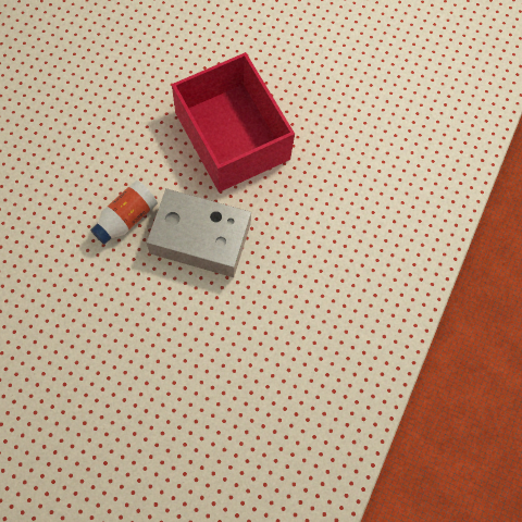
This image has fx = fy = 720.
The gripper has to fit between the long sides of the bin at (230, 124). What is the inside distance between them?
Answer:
roughly 11.4 cm
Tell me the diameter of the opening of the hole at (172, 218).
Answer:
roughly 2.1 cm
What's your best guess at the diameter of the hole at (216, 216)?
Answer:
roughly 1.7 cm
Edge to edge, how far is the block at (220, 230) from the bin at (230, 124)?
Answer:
roughly 3.6 cm
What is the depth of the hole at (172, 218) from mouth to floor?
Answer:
roughly 0.8 cm
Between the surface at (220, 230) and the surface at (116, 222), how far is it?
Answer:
roughly 15.0 cm
